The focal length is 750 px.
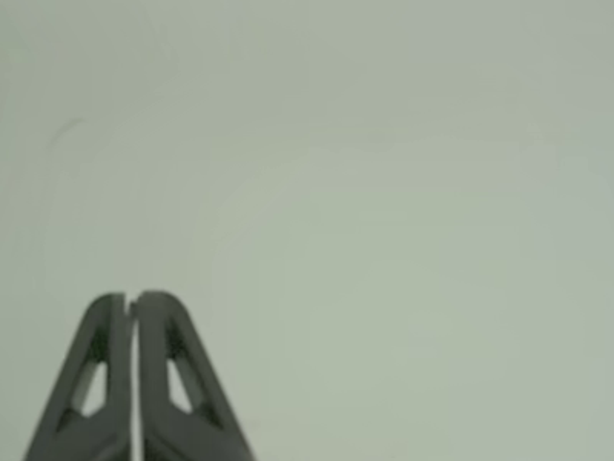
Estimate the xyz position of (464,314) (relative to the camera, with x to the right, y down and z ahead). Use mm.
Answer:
(130, 73, 692)

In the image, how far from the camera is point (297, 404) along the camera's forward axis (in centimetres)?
72.0

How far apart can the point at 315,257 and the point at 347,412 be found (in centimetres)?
17.4

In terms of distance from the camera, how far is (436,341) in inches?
27.69

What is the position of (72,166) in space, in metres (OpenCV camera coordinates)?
(-0.185, -0.052, 0.580)

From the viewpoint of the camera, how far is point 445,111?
0.603 m

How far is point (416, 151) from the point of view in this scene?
615mm

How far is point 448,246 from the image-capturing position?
0.659 m

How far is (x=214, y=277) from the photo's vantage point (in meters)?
0.645

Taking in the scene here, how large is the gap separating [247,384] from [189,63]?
1.001 ft

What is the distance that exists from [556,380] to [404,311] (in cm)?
16.2

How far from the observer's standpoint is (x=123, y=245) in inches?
24.38

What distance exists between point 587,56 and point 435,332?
0.823ft

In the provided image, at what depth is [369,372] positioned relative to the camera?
2.335ft

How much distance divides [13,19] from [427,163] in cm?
33.4

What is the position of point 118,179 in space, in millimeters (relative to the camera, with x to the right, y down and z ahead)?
(-150, -42, 591)

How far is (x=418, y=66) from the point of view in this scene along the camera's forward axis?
0.583 meters
